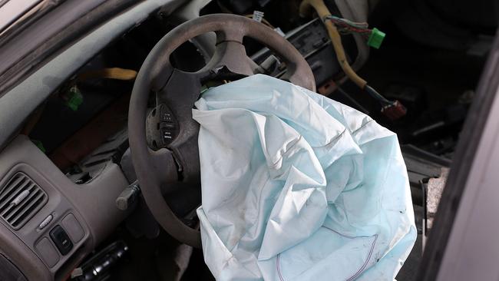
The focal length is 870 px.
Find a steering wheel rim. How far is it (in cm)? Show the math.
Location: (183, 101)
Endpoints: (142, 193), (243, 18)
Apparent size = sqrt((243 - 142)^2 + (193 - 18)^2) = 202 px
Actual size ≈ 32.5 cm
Depth = focal length * actual size / apparent size = 870 * 32.5 / 202 = 140.0 cm
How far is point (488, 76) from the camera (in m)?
1.077
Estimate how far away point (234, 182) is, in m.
1.328
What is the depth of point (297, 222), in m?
1.294
